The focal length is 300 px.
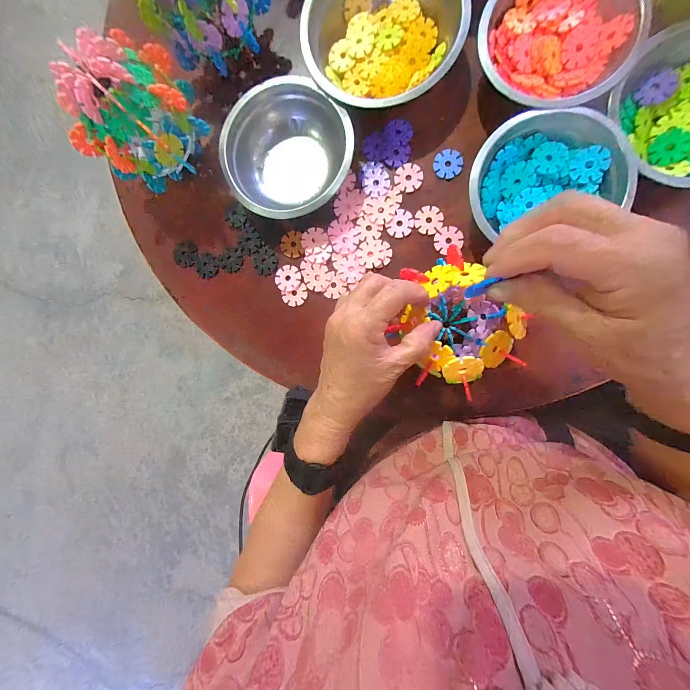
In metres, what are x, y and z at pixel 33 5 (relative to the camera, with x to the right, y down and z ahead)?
(-0.913, -0.996, 0.867)

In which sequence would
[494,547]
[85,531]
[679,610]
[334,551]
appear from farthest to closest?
[85,531] > [334,551] > [494,547] > [679,610]

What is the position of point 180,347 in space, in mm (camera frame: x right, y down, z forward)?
(-535, 9, 961)

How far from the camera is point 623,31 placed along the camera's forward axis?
278mm

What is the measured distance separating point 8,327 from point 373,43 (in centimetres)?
151.5

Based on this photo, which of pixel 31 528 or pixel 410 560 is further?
pixel 31 528

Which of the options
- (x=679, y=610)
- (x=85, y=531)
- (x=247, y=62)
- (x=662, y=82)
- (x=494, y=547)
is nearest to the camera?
(x=679, y=610)

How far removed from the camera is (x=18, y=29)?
34.67 inches

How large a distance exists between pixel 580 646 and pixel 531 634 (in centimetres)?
2.0

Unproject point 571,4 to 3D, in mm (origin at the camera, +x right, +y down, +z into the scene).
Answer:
(226, -339, 294)

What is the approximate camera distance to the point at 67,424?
3.324ft

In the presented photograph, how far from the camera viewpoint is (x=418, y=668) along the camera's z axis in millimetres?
138

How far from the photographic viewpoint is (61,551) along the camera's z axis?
3.539 ft

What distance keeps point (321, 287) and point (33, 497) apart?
4.612ft

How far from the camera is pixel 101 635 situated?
1.08 meters

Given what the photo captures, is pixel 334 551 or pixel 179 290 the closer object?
pixel 334 551

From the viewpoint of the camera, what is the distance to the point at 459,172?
332 millimetres

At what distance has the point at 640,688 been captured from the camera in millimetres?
122

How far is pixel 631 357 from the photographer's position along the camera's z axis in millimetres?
150

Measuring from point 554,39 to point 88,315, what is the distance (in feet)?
4.26

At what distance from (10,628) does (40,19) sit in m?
2.04

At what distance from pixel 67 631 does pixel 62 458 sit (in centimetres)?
68.7

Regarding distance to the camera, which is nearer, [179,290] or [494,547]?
[494,547]
